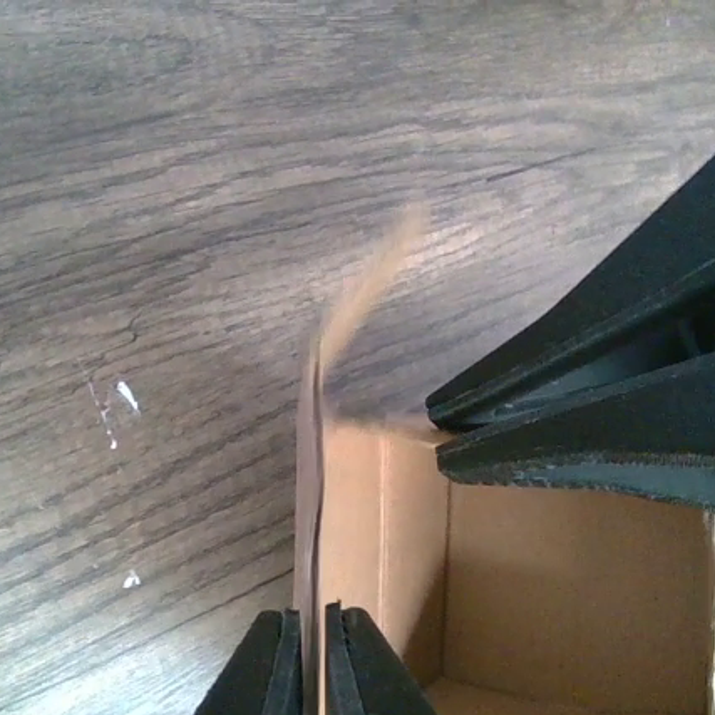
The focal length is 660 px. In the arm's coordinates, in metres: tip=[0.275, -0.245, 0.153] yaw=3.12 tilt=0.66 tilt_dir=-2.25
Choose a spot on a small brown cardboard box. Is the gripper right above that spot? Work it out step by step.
Small brown cardboard box: pixel (555, 618)
Spot straight below the gripper: (134, 536)
Gap right in the image ≈ 0.136 m
Gap up in the image ≈ -0.032 m
Image right, in the arm's axes = (cos(yaw), sin(yaw)) = (cos(3.12), sin(3.12)) = (-1.000, 0.022)
Image up, in the arm's axes = (-sin(yaw), cos(yaw)) = (-0.022, -1.000)
Move = gap right × image right + gap up × image up = 0.136 × (-1.000, 0.022) + (-0.032) × (-0.022, -1.000) = (-0.135, 0.035) m
Target = tip + move = (0.275, -0.245) + (-0.135, 0.035) = (0.140, -0.210) m
Length of the move = √((-0.135)² + 0.035²) = 0.139 m
Lined up (within 0.02 m)? 0.139 ≥ 0.02, so no
